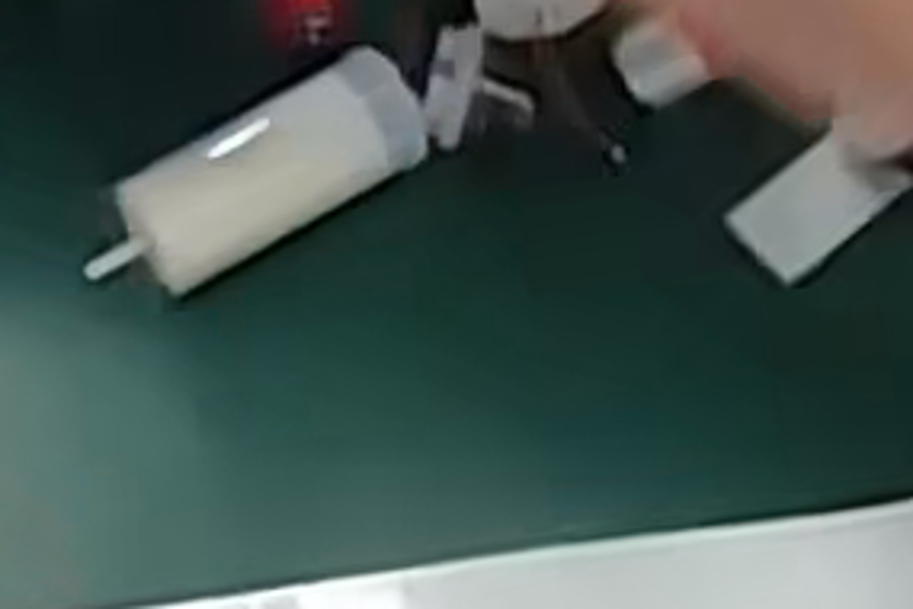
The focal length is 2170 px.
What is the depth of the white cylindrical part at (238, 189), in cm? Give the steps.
Endpoints: (87, 278), (414, 91)
True size ≈ 6.1 cm
Apparent size = √((414 - 87)² + (278 - 91)²) = 377 px
Depth = focal length · true size / apparent size = 2170 · 6.1 / 377 = 35.1 cm
